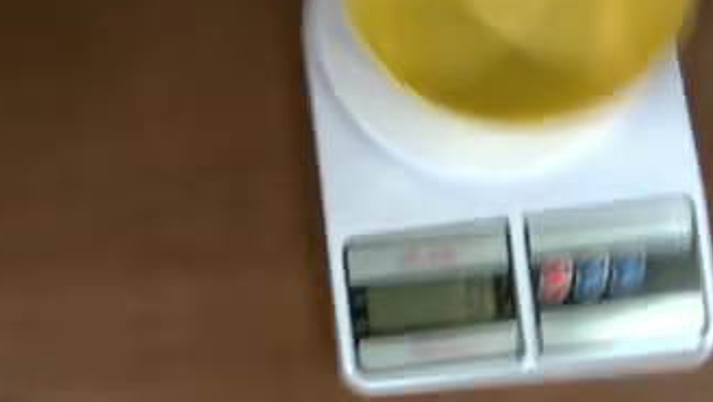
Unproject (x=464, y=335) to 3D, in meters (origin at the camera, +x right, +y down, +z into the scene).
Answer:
(0.043, 0.055, 0.287)

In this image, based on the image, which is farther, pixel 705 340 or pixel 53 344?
pixel 53 344

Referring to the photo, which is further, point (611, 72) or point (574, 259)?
point (574, 259)

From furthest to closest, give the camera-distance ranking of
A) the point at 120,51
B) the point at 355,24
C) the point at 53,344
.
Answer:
the point at 120,51 > the point at 53,344 > the point at 355,24

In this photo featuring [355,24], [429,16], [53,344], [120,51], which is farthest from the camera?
[120,51]

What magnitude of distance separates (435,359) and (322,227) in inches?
2.98

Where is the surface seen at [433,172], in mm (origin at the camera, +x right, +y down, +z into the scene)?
(30, -11, 283)

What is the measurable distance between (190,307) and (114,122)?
0.308 ft

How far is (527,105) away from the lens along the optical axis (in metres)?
0.272

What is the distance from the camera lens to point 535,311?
286 millimetres

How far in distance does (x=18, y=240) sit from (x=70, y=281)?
32 mm

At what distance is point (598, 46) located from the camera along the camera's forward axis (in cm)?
27.5

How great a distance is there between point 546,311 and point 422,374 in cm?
5.6

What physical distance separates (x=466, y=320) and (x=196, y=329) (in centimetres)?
11.7

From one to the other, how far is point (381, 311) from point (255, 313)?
0.058 metres

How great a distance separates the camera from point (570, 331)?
28.5 cm

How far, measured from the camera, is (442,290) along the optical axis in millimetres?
288

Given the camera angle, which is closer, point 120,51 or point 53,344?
point 53,344

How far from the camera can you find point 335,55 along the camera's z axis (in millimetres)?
288

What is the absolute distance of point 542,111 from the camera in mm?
248

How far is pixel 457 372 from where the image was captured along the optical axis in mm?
286

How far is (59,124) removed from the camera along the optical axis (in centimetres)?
32.7

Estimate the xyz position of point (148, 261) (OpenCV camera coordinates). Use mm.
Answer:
(-94, 27, 315)
